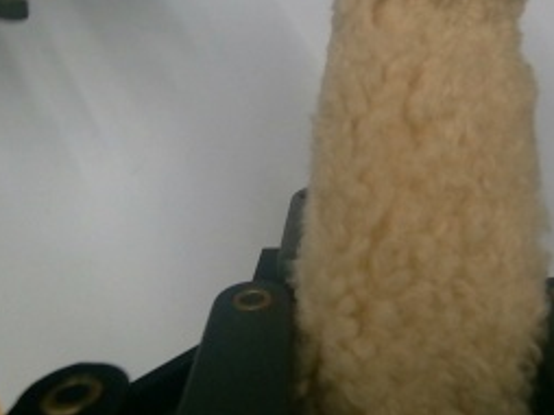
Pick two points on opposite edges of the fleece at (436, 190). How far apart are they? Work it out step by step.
Physical size: about 3.5 cm
Endpoints: (308, 190), (537, 190)
Size in the image = 537 - 308 = 229 px
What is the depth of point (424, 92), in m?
0.071
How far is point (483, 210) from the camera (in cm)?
6.9
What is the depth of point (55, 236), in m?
0.253
